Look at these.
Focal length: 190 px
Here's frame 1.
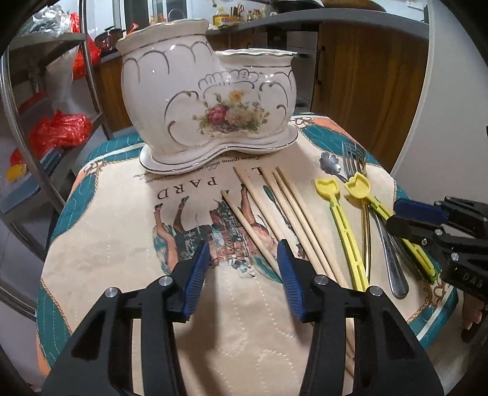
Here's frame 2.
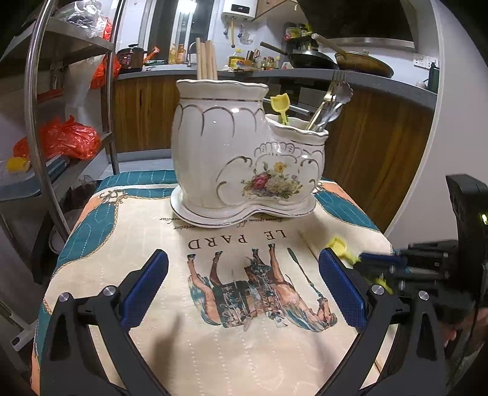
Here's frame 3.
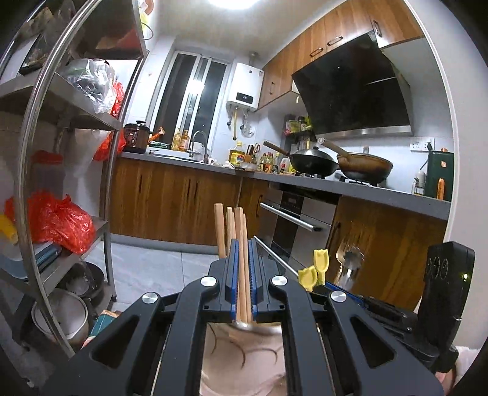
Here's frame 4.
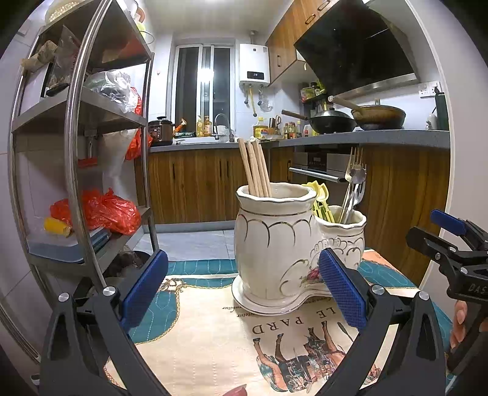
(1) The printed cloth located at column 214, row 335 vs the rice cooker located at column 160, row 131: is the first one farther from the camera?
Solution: no
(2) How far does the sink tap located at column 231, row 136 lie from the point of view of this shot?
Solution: 76.3 inches
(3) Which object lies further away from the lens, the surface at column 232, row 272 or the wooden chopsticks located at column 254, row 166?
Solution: the surface at column 232, row 272
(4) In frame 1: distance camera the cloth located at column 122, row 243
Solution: 5.3 inches
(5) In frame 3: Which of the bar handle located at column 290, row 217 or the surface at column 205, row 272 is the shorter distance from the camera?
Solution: the bar handle located at column 290, row 217
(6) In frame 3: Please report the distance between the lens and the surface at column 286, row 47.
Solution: 55.2 inches
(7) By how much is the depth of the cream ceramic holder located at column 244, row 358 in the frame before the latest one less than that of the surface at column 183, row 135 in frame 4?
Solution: 74.9 inches
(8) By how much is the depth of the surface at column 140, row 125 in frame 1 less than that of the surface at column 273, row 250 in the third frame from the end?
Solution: 2.1 inches
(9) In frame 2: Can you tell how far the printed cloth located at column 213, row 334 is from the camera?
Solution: 4.3 inches
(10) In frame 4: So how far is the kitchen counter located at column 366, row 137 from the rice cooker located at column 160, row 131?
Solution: 62.2 inches
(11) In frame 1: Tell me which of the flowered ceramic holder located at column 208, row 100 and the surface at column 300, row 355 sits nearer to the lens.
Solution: the surface at column 300, row 355
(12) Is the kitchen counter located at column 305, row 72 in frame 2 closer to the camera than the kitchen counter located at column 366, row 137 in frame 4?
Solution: no
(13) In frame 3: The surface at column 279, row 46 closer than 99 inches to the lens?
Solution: yes
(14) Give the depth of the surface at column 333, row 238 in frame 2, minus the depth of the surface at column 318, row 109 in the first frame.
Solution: -14.1 inches
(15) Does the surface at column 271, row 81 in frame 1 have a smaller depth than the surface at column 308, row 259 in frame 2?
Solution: yes
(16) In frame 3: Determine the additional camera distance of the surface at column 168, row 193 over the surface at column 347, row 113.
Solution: 14.8 inches
